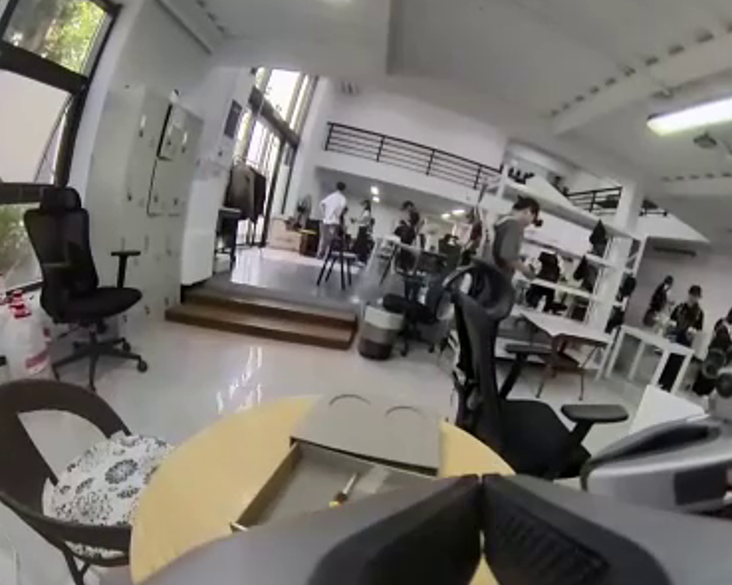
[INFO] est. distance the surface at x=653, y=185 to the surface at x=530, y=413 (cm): 384.5
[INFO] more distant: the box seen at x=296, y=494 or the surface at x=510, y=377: surface at x=510, y=377
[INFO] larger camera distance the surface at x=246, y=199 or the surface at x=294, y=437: surface at x=246, y=199
